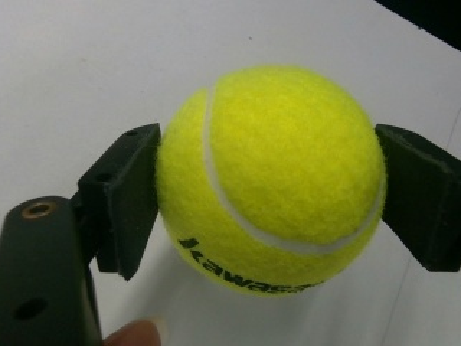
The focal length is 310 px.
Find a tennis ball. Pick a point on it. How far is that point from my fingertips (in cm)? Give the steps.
Where the fingertips would meet: pixel (260, 159), depth ≈ 10.8 cm
Tennis ball: pixel (270, 175), depth ≈ 6.8 cm
Ahead = object depth − fingertip depth = 6.8 − 10.8 = -4.0 cm
Right of the fingertips ≈ 0.0 cm
Down from the fingertips ≈ 0.5 cm
Distance = √(ahead² + right² + down²) = √((-4.0)² + 0.0² + 0.5²) = 4.0 cm
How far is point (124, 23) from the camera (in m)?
0.20
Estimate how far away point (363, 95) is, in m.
0.21
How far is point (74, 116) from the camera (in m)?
0.16
